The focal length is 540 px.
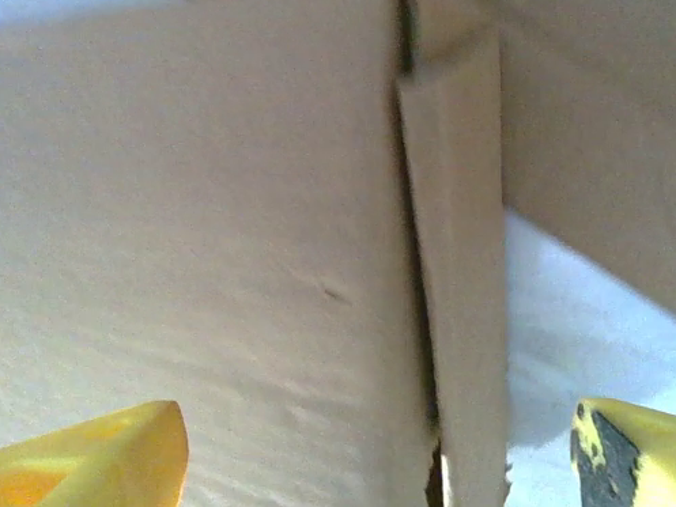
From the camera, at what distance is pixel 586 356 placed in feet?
0.558

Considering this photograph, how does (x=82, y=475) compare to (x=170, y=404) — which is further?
(x=170, y=404)

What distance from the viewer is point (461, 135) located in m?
0.113

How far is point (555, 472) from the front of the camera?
200 mm

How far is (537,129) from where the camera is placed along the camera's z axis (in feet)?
0.472

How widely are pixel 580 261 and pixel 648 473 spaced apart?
0.097m

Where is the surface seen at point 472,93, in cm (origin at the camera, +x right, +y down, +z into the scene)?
(3.1, -3.7, 11.9)

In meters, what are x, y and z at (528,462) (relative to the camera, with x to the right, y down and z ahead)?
(0.073, 0.080, 0.204)

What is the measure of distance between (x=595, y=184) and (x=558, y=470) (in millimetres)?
115

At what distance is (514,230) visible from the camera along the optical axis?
0.162 metres

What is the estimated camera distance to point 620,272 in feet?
0.497

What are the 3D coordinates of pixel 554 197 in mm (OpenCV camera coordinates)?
(63, -16, 151)

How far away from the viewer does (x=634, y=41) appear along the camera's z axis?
12.3 centimetres

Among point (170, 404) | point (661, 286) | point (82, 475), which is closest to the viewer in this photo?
point (82, 475)

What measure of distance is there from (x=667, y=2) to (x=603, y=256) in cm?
6.9

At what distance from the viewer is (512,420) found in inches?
7.78

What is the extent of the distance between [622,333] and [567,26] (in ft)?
0.305

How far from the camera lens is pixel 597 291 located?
0.517 feet

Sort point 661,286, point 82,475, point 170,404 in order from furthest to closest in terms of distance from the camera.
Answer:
point 661,286 > point 170,404 > point 82,475

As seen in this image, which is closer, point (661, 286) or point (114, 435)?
point (114, 435)

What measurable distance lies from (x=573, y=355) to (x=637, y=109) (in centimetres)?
8.2

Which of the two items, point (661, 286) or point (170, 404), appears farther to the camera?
point (661, 286)
